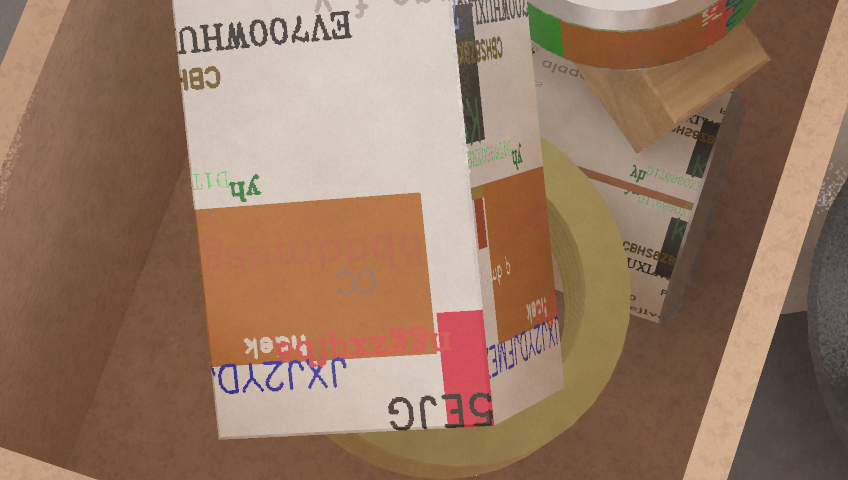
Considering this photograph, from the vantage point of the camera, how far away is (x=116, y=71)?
0.87 meters

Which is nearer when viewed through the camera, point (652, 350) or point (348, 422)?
point (348, 422)

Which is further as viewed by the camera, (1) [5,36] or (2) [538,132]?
(1) [5,36]

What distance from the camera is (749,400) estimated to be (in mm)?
759

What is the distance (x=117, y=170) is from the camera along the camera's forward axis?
91.3 centimetres

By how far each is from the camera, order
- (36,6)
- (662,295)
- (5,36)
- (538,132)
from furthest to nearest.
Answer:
1. (5,36)
2. (662,295)
3. (538,132)
4. (36,6)

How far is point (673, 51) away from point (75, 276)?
0.18 m

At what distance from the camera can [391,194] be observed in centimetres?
80.0

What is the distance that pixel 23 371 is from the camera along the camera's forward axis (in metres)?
0.88

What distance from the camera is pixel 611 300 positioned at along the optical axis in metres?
0.91

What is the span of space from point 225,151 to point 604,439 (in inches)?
8.48

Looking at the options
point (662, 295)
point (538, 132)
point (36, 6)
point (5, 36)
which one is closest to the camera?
point (36, 6)

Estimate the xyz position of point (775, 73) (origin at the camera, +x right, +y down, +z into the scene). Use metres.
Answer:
(0.112, -0.053, 1.020)

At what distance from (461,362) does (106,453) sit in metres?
0.21

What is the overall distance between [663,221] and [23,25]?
0.23 m

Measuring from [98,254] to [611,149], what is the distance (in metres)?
0.15

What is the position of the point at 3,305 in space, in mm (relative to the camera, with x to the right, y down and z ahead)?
(-109, 17, 827)

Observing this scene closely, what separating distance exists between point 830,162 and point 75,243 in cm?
25.9

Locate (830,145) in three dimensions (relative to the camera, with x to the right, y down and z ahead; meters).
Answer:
(0.099, -0.023, 0.780)

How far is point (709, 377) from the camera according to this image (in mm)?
987

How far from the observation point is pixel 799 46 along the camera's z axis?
1.02 meters

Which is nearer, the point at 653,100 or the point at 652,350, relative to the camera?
the point at 653,100

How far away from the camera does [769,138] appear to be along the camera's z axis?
3.323 ft
